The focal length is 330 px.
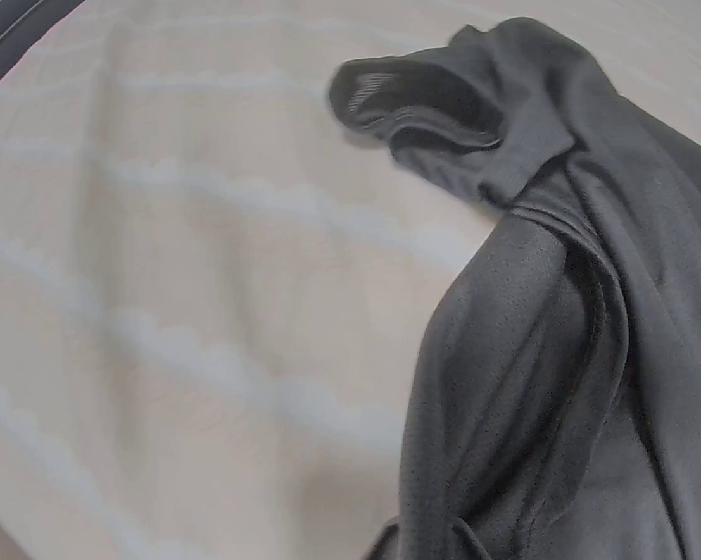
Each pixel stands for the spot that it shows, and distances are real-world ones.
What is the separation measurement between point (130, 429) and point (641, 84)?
1.258 feet

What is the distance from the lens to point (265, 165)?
0.526ft

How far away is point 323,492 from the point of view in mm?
98

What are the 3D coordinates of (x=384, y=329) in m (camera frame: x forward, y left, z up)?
(0.120, -0.012, -0.018)

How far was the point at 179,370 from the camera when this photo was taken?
12.3 centimetres

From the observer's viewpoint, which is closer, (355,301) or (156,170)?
(355,301)

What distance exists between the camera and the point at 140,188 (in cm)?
16.9

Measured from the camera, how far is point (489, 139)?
5.12 inches

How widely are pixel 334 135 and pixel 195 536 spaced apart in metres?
0.184

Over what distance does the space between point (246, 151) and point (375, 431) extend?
0.477 ft

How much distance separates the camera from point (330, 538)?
0.091 m

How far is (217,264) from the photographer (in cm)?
14.0

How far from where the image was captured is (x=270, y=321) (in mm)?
127

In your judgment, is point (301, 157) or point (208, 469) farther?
point (301, 157)

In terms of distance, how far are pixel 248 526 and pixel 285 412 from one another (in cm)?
4.4

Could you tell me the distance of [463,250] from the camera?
13.0cm

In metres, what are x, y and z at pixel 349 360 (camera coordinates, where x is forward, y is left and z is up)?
(0.117, 0.001, -0.029)

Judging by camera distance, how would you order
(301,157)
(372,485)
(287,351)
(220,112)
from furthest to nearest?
(220,112), (301,157), (287,351), (372,485)

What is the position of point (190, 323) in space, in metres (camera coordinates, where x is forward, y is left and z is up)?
(0.130, 0.065, -0.015)

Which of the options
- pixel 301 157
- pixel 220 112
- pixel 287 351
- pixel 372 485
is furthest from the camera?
pixel 220 112

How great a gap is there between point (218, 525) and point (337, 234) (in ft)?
0.398

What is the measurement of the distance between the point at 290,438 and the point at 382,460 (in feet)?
0.108

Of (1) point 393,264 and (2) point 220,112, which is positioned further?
(2) point 220,112
